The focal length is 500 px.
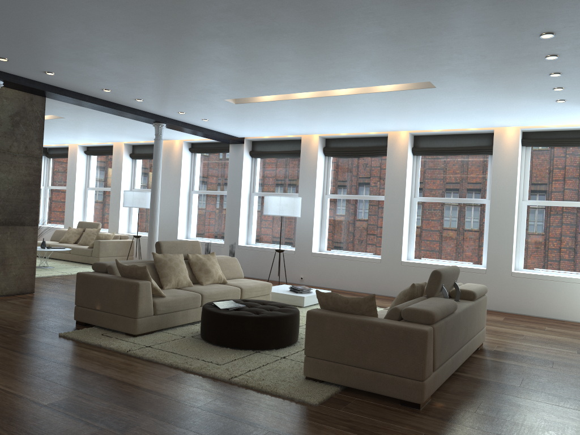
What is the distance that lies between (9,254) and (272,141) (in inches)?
224

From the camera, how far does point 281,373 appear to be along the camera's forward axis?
424cm

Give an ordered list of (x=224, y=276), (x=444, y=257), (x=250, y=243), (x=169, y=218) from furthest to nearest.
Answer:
(x=169, y=218)
(x=250, y=243)
(x=444, y=257)
(x=224, y=276)

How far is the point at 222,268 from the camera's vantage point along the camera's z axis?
7.21 m

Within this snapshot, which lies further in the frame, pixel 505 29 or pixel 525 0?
pixel 505 29

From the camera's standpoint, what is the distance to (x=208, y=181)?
39.1 ft

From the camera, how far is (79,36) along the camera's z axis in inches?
194

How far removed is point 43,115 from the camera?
7402mm

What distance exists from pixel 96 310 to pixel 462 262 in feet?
20.2

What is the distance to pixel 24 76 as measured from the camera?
665 centimetres

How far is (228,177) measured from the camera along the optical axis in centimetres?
1116

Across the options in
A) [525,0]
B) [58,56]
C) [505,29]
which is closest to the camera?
[525,0]

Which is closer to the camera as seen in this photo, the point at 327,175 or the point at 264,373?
the point at 264,373

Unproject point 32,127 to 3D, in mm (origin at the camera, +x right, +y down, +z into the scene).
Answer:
(-3733, -1299, 7268)

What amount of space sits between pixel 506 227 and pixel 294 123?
13.0ft

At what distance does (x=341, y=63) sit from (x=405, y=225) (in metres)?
4.53

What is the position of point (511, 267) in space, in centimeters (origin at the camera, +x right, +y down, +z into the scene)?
(360, 81, 815)

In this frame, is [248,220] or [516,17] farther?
[248,220]

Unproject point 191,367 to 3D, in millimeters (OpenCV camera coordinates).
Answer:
(-836, 1275, 4275)

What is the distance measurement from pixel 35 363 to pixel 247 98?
15.3 ft

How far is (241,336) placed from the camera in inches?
193

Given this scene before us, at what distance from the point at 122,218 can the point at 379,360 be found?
10.6 meters

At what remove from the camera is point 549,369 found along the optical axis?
4936 millimetres
